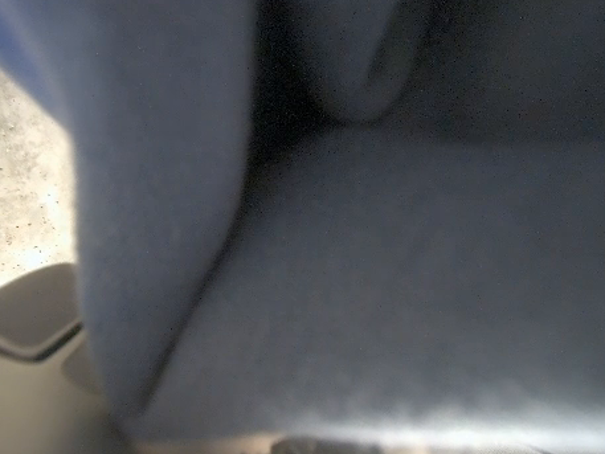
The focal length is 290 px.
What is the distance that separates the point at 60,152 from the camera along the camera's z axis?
392mm

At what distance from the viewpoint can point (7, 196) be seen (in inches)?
13.05

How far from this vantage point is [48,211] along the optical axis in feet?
1.306

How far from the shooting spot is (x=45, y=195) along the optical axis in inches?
15.23

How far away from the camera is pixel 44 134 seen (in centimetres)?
36.2
